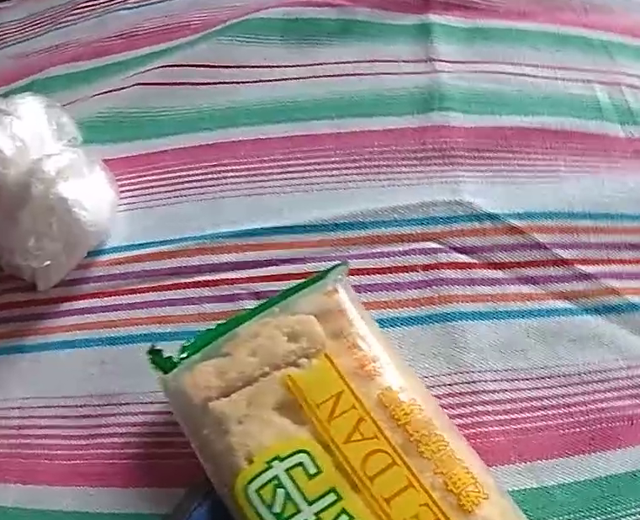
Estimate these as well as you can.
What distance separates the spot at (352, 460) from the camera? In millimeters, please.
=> 92 millimeters
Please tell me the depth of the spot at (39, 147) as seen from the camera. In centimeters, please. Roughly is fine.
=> 14 centimeters
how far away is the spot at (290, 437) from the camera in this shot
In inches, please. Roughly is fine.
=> 4 inches
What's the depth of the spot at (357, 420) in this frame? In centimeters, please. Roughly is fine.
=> 9 centimeters
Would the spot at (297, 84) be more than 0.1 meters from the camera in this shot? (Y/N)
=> Y
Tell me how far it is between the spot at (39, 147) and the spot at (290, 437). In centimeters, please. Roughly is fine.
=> 12 centimeters
